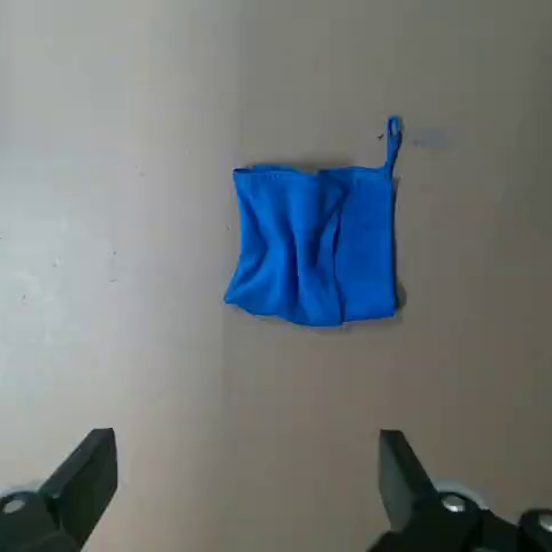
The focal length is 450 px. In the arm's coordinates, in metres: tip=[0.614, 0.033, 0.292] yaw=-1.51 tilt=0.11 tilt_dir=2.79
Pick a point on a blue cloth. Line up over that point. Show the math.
Blue cloth: pixel (315, 263)
Spot straight below the gripper: (279, 275)
Error right in the image ≈ 0.034 m
Error up in the image ≈ 0.010 m
Image right, in the arm's axes = (cos(yaw), sin(yaw)) = (cos(-1.51), sin(-1.51)) = (0.061, -0.998)
Image up, in the arm's axes = (-sin(yaw), cos(yaw)) = (0.998, 0.061)
Move = error right * image right + error up * image up = 0.034 * (0.061, -0.998) + 0.010 * (0.998, 0.061) = (0.012, -0.033) m
Goal = tip + move = (0.614, 0.033) + (0.012, -0.033) = (0.626, 0.000) m
Length of the move = sqrt(0.012^2 + (-0.033)^2) = 0.035 m
Lined up to begin with (within 0.02 m)? 0.035 >= 0.02, so no
